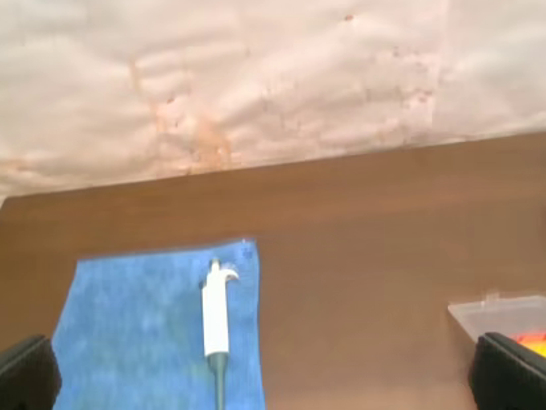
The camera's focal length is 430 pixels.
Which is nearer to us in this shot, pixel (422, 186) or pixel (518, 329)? Pixel (518, 329)
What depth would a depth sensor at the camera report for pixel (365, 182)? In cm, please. Approx. 74.5 centimeters
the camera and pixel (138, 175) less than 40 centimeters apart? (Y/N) N
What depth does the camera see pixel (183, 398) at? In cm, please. Approx. 51.9 centimeters
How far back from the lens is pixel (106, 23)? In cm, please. Approx. 60.6 centimeters
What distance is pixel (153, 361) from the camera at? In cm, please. Approx. 55.5 centimeters
